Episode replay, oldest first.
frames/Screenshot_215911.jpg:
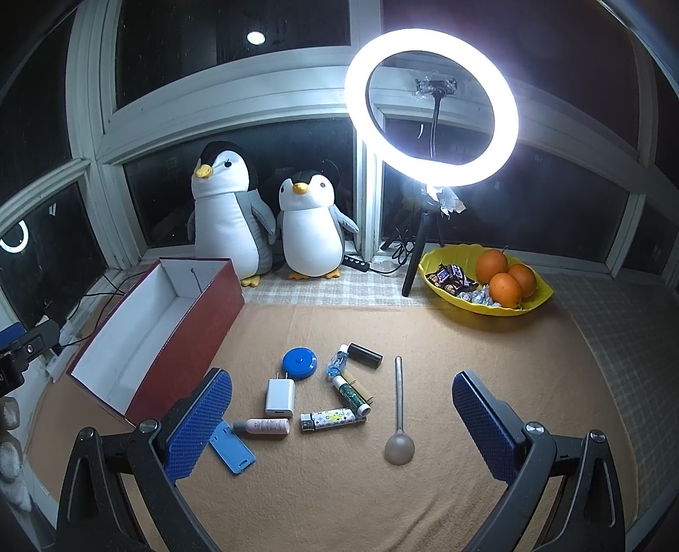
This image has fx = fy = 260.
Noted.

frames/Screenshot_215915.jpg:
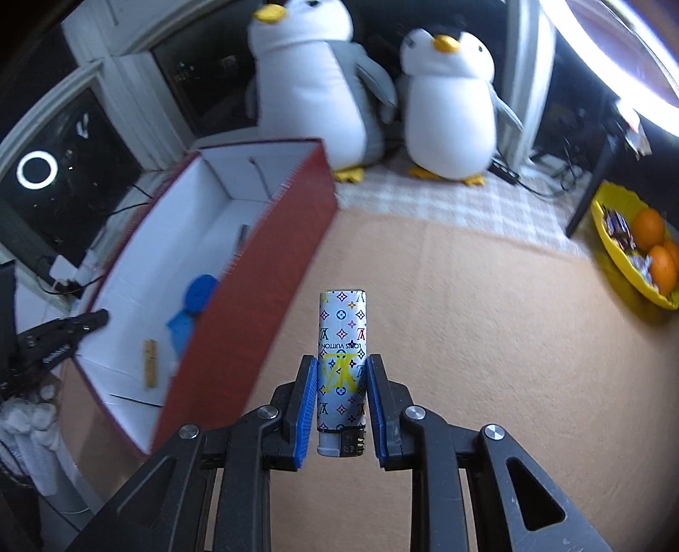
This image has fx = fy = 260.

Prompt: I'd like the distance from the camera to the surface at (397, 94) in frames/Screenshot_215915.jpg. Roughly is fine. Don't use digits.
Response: Twenty-five centimetres

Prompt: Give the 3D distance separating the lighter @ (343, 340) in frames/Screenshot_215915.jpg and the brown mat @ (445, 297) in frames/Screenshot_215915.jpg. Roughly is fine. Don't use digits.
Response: Sixteen centimetres

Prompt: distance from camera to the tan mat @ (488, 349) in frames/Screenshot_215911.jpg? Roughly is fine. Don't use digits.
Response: Thirty-nine centimetres

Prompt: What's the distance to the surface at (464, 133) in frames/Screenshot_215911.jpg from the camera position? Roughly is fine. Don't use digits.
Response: Forty-two centimetres

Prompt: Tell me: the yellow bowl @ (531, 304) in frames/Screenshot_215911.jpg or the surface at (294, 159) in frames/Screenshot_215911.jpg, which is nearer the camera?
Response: The yellow bowl @ (531, 304) in frames/Screenshot_215911.jpg

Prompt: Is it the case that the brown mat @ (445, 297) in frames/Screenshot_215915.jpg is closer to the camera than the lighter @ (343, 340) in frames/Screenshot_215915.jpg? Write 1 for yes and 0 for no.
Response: 0

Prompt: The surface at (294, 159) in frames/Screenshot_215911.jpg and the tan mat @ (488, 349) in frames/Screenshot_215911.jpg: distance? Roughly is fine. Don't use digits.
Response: Fifty-three centimetres

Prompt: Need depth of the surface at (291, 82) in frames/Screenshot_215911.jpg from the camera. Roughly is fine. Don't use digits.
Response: Thirty-five centimetres

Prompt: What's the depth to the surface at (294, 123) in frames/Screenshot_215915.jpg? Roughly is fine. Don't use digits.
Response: Twenty-six centimetres

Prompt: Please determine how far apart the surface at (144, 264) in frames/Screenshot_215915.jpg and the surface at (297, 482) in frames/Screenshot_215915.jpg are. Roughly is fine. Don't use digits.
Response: Twenty-nine centimetres

